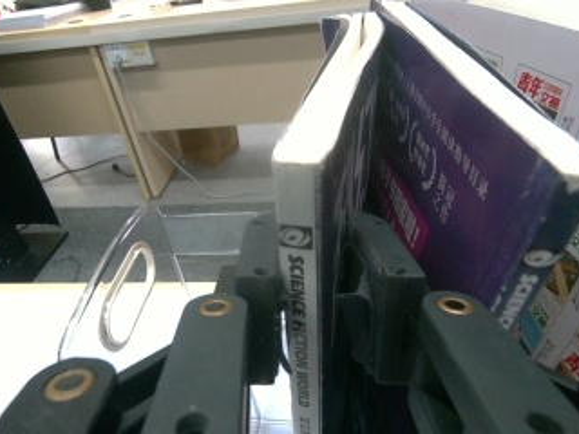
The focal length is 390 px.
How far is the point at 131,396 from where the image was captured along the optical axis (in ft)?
0.21

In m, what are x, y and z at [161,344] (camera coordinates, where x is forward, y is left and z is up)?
(0.367, 0.121, -0.121)

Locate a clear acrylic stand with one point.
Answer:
(125, 290)

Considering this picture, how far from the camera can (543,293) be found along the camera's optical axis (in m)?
0.14

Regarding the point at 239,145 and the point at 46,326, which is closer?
the point at 46,326

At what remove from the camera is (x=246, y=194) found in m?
1.72

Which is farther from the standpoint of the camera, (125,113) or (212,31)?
(125,113)

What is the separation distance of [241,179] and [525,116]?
1.79 m

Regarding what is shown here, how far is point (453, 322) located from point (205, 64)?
145.9 centimetres

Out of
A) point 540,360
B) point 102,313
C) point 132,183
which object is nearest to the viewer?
point 540,360

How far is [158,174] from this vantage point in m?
1.78

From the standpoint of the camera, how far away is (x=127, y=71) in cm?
141.6

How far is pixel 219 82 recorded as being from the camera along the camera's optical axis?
1.41 m

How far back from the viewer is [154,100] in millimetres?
1484

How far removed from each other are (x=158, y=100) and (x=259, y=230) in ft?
5.06

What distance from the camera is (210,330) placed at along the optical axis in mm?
62

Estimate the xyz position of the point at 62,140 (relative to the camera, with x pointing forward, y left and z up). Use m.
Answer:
(2.418, 1.427, 0.484)

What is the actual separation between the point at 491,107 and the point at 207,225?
0.860 feet
